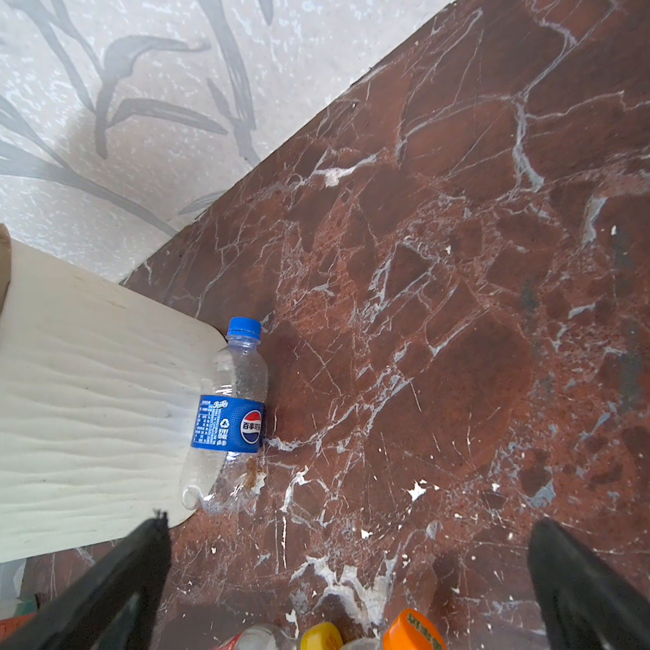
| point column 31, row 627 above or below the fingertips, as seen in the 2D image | below |
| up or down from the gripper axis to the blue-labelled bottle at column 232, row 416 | down |
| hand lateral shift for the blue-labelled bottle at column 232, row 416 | 9.1 cm to the left |
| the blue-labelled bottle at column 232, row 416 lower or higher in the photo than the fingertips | higher |
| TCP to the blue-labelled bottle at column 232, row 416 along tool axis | 18.3 cm |
